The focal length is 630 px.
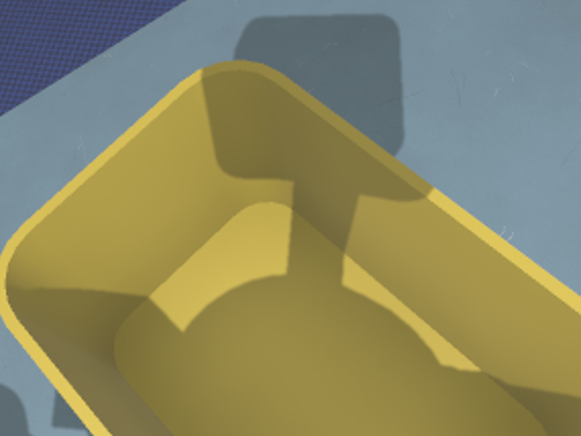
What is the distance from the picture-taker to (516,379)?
19.0cm

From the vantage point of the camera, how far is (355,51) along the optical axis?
266 mm

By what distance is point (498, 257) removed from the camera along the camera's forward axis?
5.62 inches

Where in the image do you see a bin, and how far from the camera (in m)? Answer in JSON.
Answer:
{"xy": [347, 400], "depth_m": 0.207}

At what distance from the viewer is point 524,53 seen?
259 millimetres

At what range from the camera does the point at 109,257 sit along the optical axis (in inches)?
7.41

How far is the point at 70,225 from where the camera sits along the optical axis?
163 mm

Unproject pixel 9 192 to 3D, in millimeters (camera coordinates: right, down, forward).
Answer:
(-118, -11, 253)

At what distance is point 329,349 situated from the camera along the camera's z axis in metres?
0.214

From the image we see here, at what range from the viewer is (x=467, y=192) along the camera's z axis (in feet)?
0.778
